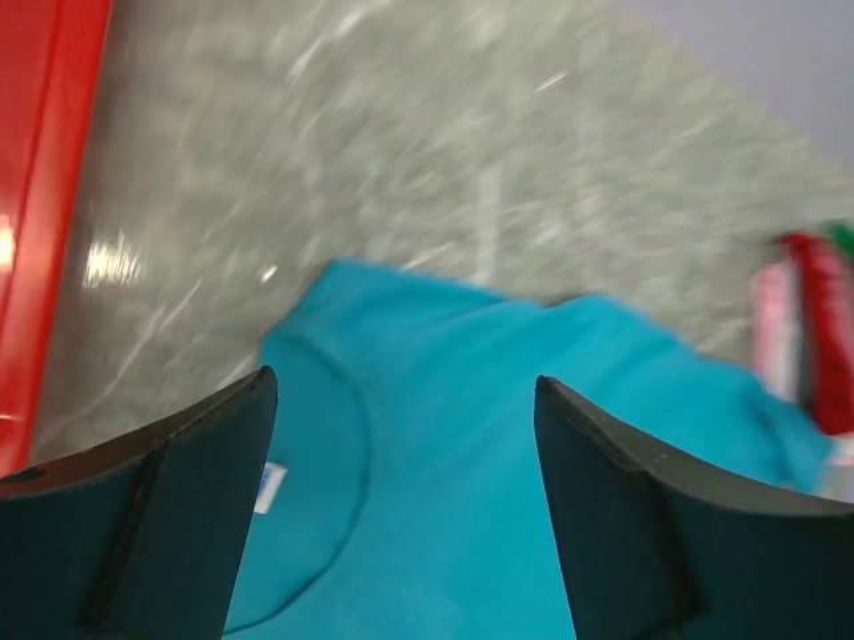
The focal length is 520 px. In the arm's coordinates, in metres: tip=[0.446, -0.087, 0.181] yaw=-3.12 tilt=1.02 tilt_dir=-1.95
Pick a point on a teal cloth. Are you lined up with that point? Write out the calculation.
Teal cloth: pixel (407, 527)
Going straight down, the gripper lands at: (259, 360)
Offset right in the picture ~ 0.096 m
Offset up in the picture ~ -0.108 m
Picture right, in the arm's axes = (cos(yaw), sin(yaw)) = (cos(-3.12), sin(-3.12)) = (-1.000, -0.022)
Picture up, in the arm's axes = (-sin(yaw), cos(yaw)) = (0.022, -1.000)
Move = offset right * picture right + offset up * picture up = 0.096 * (-1.000, -0.022) + (-0.108) * (0.022, -1.000) = (-0.098, 0.106) m
Target = tip + move = (0.446, -0.087) + (-0.098, 0.106) = (0.348, 0.019) m
Length of the move = sqrt((-0.098)**2 + 0.106**2) = 0.144 m
Lined up (within 0.02 m)? 0.144 >= 0.02, so no
